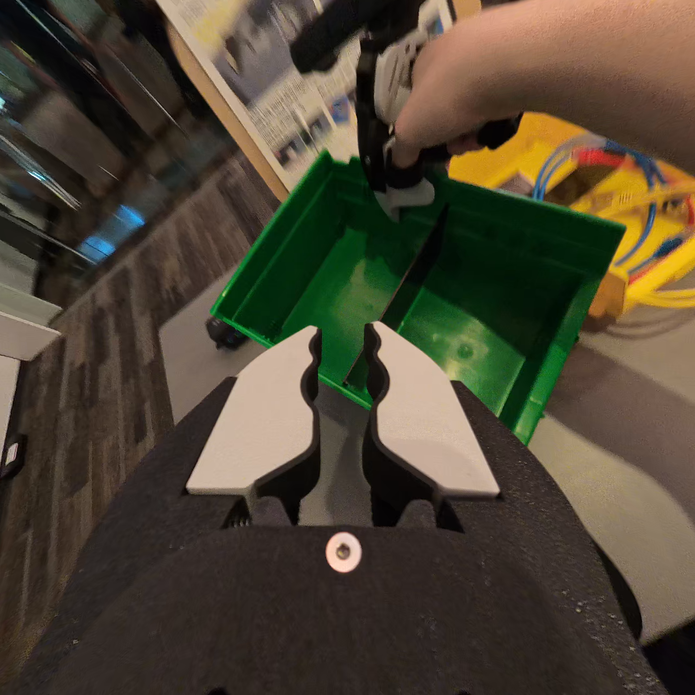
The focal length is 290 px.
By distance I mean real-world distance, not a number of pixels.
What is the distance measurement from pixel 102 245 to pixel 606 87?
3939mm

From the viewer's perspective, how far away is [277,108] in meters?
0.355

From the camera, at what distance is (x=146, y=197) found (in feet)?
9.679

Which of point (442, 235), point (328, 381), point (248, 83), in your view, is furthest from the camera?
point (248, 83)

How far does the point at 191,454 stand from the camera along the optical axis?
69 millimetres

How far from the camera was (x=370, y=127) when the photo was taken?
0.229m

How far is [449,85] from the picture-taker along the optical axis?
6.74 inches

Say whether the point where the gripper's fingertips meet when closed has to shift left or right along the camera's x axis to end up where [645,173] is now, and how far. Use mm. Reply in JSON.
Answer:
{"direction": "right", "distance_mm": 351}

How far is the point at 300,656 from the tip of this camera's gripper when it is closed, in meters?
0.116

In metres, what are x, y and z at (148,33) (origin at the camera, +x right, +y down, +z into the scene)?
(-1.691, -2.662, 2.475)

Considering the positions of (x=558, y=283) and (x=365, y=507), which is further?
(x=365, y=507)

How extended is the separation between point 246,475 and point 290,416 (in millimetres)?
19

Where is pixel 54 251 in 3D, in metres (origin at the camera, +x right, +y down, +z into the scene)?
(-3.386, -1.116, 3.374)

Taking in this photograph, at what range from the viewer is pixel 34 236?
337.7cm

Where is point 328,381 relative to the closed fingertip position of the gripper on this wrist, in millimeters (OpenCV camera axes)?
(-15, 37, 99)

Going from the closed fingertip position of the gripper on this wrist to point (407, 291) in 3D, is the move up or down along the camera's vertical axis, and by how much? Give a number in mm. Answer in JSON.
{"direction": "up", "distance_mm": 49}

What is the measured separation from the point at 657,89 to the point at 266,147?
0.373m

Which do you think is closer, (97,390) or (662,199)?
(662,199)

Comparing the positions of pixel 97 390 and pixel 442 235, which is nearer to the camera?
pixel 442 235

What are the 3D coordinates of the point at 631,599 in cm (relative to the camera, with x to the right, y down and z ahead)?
(23.8, 21.1, 24.5)

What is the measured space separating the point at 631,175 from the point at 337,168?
0.396 metres

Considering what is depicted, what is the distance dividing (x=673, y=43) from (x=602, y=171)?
380mm

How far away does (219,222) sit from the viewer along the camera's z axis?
7.164 ft

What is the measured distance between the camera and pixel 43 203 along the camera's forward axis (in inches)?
157.87

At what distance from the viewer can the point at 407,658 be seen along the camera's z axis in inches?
1.53

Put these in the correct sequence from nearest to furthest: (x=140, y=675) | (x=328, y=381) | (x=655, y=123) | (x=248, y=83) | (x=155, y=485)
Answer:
(x=140, y=675) → (x=155, y=485) → (x=655, y=123) → (x=328, y=381) → (x=248, y=83)

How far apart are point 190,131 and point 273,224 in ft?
12.964
